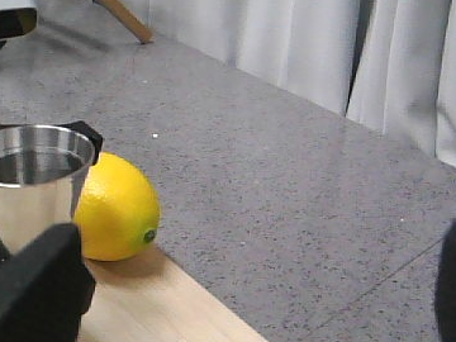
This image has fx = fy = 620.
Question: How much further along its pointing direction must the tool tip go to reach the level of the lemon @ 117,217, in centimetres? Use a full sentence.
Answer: Along the gripper's pointing direction, the lemon @ 117,217 lies ahead of the fingertips by 22.6 cm.

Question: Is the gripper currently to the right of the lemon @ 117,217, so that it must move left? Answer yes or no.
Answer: Yes

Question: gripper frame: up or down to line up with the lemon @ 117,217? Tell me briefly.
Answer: You'd move down.

